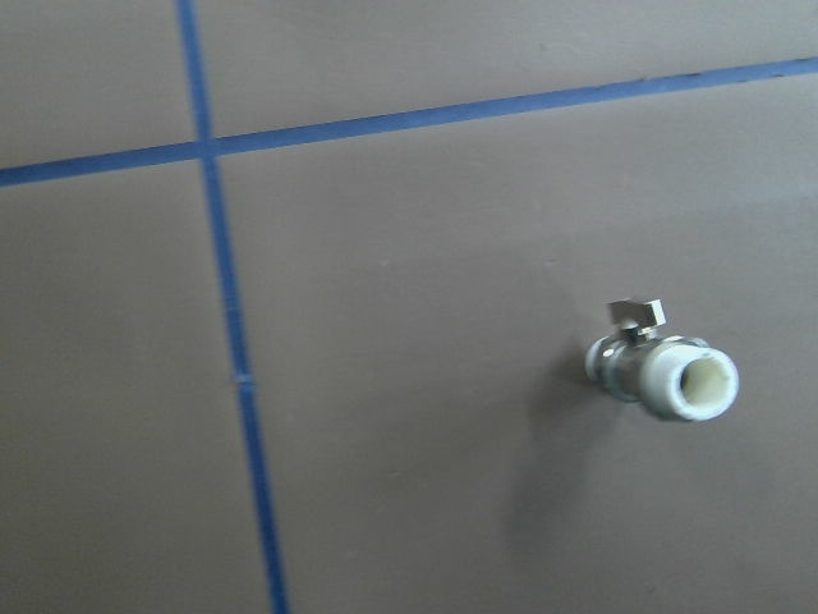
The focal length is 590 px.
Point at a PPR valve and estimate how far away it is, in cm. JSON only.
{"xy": [683, 380], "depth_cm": 27.5}
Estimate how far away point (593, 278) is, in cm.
36.5
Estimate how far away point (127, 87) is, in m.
0.340
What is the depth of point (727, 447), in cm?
37.2
